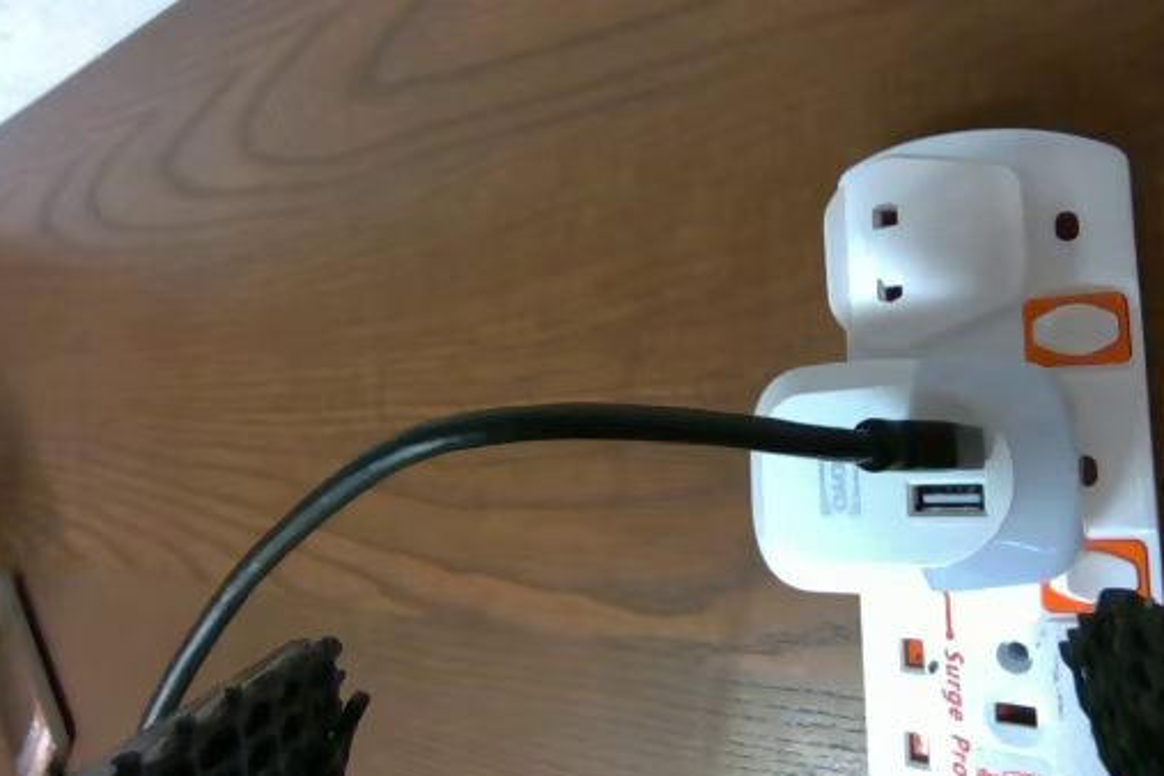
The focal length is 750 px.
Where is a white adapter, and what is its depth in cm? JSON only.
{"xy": [981, 253], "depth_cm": 17.0}
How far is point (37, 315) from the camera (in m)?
0.544
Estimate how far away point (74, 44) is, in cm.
49.2
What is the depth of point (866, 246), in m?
0.184
